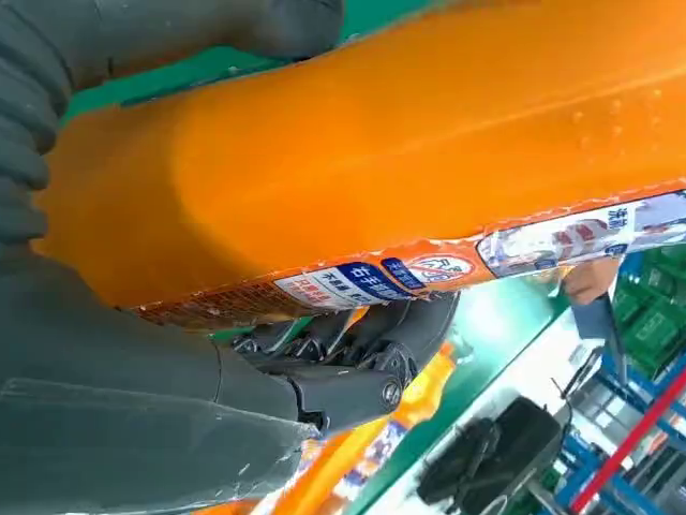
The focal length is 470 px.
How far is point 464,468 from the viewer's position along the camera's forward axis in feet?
2.536

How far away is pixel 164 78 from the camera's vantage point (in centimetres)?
24.6

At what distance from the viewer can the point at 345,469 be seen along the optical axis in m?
0.483

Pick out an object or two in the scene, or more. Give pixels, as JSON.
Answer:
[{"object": "bottle", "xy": [442, 138]}]

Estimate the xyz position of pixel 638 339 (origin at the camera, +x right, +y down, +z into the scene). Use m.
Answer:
(1.572, 0.436, 2.383)

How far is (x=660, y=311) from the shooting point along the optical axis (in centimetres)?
239.9

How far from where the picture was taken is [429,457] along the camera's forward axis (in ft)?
2.644

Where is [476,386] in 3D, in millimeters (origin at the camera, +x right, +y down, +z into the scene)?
(223, 216, 762)

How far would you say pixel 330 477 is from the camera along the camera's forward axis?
1.576 ft

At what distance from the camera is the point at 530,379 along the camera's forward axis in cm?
93.2

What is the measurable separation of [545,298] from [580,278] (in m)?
0.079

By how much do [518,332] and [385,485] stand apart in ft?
1.086

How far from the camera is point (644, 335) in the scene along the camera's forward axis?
2.379m
